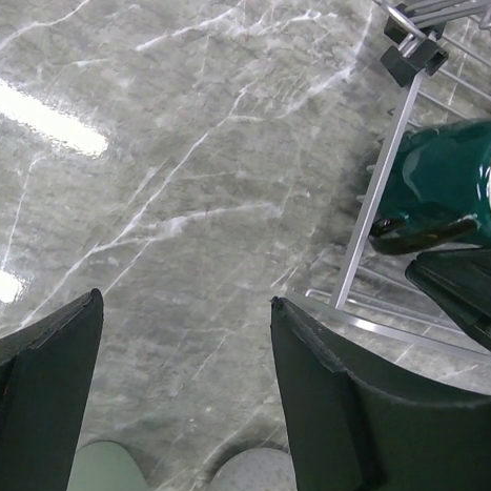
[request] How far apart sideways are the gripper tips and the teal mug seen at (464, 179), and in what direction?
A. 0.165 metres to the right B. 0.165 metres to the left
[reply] A.
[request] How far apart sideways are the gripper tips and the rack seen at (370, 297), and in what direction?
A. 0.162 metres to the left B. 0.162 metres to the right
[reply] B.
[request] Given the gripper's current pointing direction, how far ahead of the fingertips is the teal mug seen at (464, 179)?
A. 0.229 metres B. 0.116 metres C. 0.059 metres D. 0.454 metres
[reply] B.
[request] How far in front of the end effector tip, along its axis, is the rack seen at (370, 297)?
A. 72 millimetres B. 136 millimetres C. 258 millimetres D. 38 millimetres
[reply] B.
